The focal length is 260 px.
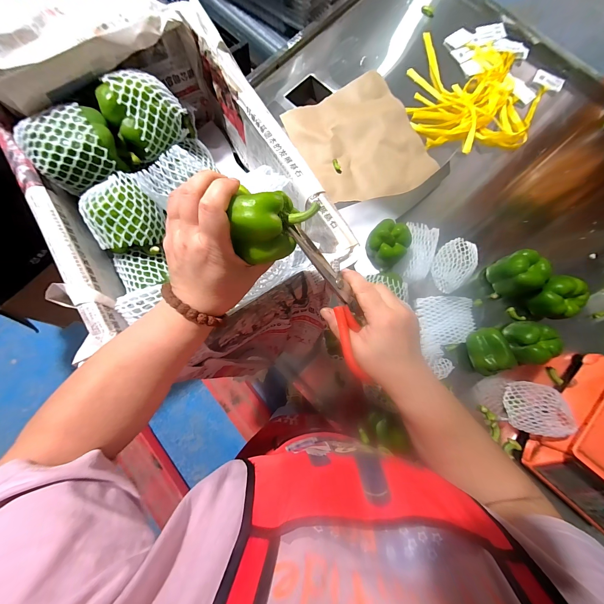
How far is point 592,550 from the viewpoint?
0.735ft

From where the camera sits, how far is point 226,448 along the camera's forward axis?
127.8 centimetres

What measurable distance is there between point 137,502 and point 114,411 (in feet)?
0.297

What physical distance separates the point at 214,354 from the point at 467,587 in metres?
0.330

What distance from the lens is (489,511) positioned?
0.830 feet

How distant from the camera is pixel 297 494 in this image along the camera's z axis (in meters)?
0.231

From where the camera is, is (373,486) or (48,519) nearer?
(48,519)

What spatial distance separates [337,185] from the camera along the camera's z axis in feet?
2.110

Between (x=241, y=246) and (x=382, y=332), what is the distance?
16.5 cm

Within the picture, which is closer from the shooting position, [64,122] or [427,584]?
[427,584]

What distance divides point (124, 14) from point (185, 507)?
640 mm

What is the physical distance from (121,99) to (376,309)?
0.458 m

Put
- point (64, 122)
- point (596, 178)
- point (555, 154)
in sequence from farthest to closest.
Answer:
point (555, 154)
point (596, 178)
point (64, 122)

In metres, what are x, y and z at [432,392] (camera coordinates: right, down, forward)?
(0.144, 0.100, 0.285)

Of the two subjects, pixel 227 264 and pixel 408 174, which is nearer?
pixel 227 264

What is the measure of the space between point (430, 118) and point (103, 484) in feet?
3.029

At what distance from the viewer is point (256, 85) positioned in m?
0.710

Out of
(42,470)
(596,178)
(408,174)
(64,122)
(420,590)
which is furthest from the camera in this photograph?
(596,178)

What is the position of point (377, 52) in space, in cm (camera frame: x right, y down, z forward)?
(20.9, -68.8, 71.6)

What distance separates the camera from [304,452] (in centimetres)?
30.2

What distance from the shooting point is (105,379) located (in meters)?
0.237

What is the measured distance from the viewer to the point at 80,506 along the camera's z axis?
0.657ft

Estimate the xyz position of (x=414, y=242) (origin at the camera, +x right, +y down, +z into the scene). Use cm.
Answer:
(25.6, -13.6, 59.2)
